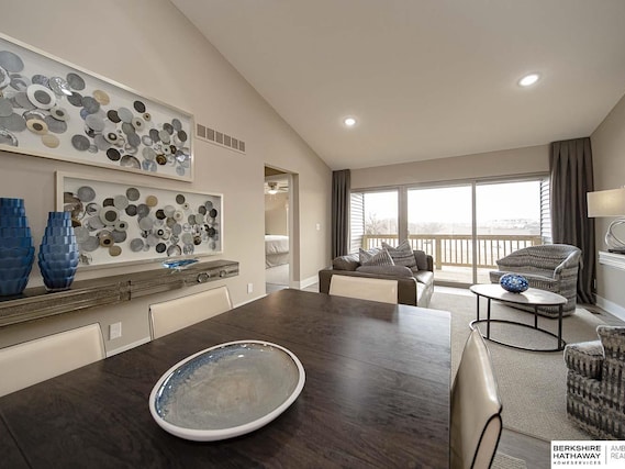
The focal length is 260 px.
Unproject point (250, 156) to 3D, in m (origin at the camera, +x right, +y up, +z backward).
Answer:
(-0.84, 1.06, -3.48)

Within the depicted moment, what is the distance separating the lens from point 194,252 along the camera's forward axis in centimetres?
274

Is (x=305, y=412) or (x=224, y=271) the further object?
(x=224, y=271)

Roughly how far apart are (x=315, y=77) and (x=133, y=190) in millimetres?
2412

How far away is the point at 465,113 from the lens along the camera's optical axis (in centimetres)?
350

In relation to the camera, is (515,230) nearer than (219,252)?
No

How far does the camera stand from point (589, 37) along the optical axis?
7.72 ft

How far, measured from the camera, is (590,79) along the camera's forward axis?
9.19 feet

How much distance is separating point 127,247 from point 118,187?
1.69 feet

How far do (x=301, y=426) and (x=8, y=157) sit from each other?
2358 millimetres

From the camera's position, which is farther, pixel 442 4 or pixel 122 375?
pixel 442 4

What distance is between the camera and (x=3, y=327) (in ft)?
4.85

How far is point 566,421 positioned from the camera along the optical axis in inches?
59.7

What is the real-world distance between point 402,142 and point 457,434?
4240mm

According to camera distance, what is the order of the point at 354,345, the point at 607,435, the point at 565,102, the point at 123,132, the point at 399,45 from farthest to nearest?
1. the point at 565,102
2. the point at 399,45
3. the point at 123,132
4. the point at 607,435
5. the point at 354,345

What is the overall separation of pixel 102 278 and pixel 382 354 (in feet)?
7.19

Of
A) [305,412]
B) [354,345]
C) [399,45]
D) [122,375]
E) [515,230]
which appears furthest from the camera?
[515,230]

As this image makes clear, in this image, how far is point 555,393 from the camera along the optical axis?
1.76 metres

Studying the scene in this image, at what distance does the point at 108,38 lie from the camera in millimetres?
2077

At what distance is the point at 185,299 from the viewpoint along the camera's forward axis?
137 centimetres

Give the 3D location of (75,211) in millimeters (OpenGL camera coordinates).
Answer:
(-1765, 171, -1878)

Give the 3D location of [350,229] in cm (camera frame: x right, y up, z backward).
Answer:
(81, 11, -549)

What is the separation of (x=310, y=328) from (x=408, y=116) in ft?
11.7
